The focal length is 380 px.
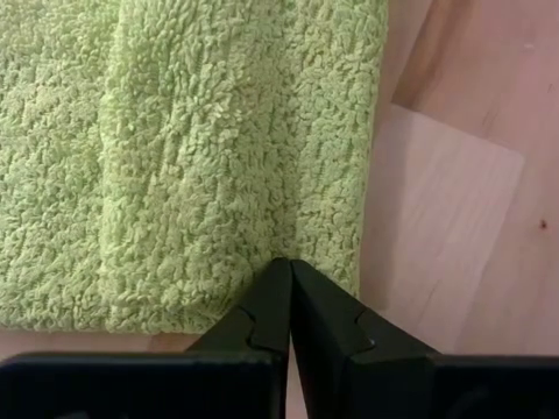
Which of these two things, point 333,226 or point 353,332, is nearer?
point 353,332

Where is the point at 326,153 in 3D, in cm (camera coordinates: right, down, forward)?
(1.3, -1.6, 10.8)

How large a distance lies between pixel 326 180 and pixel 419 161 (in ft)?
0.089

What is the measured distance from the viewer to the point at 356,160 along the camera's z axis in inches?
4.21

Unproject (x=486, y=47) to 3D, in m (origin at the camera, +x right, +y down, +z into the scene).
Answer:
(0.059, -0.047, 0.111)

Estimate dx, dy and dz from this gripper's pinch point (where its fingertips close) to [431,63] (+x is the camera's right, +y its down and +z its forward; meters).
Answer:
(0.039, -0.062, 0.001)

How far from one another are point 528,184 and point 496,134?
16 mm

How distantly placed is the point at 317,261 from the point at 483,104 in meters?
0.065

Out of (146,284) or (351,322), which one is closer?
(351,322)

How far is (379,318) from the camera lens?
0.234 feet

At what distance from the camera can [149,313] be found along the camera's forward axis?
9.8cm

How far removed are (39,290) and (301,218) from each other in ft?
0.249

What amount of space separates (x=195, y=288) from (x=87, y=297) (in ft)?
0.104

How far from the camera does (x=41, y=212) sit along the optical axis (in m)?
0.105

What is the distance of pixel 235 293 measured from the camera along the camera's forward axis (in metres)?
0.099

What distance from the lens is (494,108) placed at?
0.360ft

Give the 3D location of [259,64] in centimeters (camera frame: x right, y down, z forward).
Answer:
(-0.6, -4.1, 10.6)

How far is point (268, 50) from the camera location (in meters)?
0.108

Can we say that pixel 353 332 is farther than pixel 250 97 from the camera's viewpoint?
No

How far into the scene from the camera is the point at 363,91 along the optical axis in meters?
0.108

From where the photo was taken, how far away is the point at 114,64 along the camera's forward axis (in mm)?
104

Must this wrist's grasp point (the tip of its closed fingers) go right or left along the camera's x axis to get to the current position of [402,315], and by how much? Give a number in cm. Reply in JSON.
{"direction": "right", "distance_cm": 2.9}

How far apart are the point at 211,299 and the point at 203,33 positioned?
72mm

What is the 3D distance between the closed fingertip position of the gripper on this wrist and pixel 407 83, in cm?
6.5
